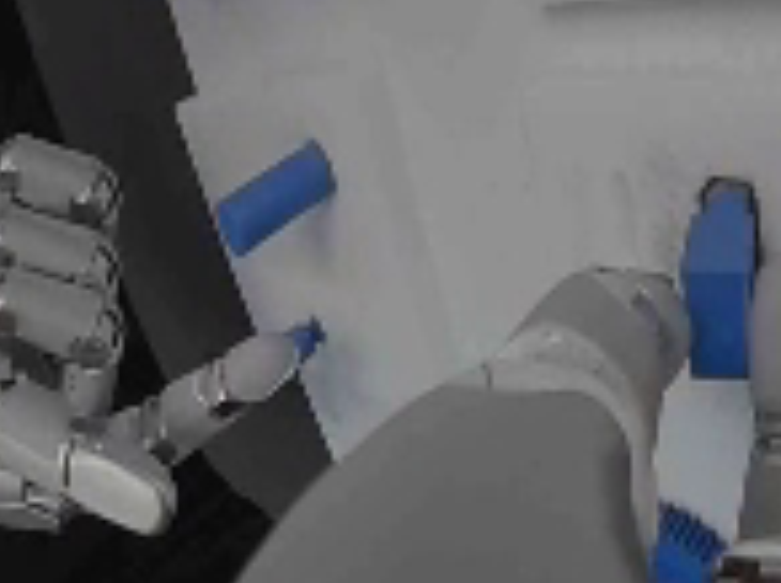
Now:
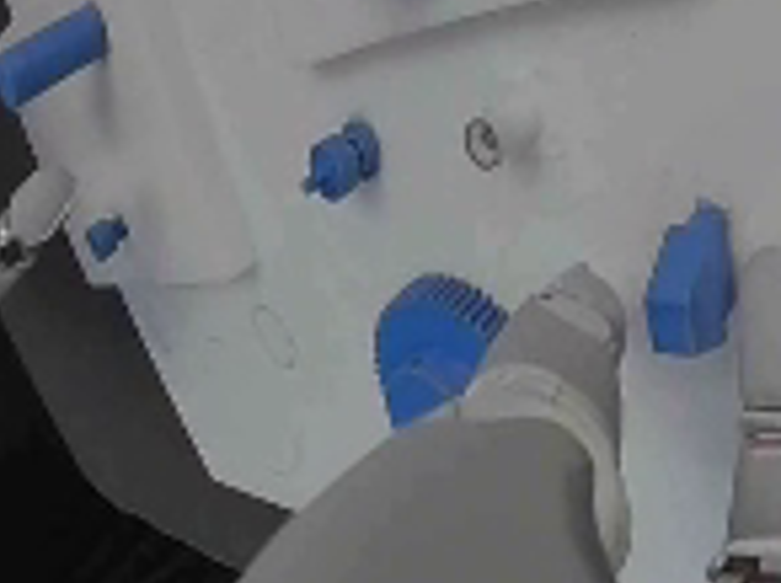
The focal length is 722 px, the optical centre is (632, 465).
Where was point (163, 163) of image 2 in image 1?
[379, 298]
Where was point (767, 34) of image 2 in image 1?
out of view
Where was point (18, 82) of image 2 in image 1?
[242, 232]
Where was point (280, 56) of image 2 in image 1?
[539, 273]
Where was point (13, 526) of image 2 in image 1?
hidden
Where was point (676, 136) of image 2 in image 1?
out of view
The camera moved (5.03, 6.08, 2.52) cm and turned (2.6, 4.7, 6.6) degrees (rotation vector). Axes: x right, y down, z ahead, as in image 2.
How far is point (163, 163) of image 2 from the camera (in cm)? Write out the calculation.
Match in image 1: (379, 298)
Lens distortion: too large to triangulate
Depth ≈ 20.9 cm
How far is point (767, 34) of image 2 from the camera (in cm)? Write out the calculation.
Match in image 1: out of view, so can't triangulate
Depth ≈ 12.1 cm
